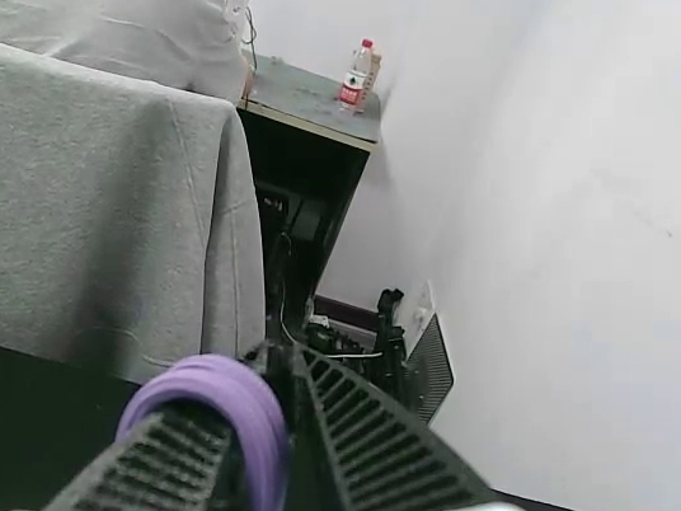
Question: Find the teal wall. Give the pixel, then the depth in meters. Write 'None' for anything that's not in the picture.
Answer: None

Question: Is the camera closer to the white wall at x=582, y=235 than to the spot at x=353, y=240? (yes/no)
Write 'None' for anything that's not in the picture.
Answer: Yes.

